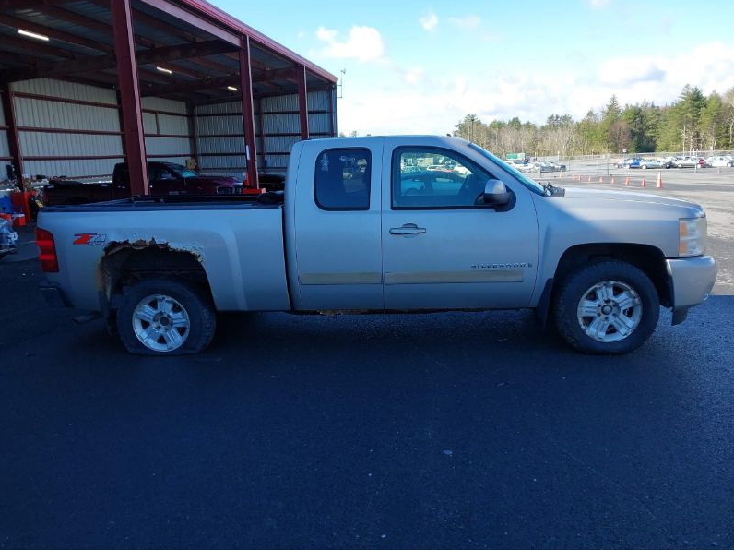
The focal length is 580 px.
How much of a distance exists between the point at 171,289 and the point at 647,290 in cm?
427

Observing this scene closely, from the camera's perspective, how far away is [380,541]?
274 centimetres

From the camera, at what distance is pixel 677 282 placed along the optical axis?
492cm

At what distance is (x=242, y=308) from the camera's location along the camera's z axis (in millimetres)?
5337

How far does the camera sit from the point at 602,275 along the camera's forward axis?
198 inches

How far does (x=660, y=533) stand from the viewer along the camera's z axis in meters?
2.72

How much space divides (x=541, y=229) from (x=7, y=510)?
13.8 ft

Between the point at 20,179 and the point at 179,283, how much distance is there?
61.9 feet

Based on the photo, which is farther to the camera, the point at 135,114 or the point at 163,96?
the point at 163,96

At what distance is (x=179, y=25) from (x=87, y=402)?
16.0m

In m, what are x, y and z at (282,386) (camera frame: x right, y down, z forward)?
(-0.68, 0.90, 4.70)

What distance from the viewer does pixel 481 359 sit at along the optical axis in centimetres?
516

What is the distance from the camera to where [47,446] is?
378 cm

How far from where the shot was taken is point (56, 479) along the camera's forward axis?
11.1ft

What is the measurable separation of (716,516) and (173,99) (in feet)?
108

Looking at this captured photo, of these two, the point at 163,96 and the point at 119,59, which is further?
the point at 163,96

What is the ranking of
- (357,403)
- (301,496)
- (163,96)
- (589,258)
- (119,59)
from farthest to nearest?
(163,96), (119,59), (589,258), (357,403), (301,496)

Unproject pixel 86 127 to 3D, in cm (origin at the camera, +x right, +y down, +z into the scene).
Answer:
(-1208, -633, 2500)

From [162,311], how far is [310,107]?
26672mm

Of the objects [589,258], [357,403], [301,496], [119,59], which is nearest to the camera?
[301,496]

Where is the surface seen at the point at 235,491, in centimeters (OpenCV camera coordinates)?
(-72, 119, 318)

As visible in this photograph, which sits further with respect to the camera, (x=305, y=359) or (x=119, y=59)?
(x=119, y=59)

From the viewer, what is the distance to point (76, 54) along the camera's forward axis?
21047 millimetres
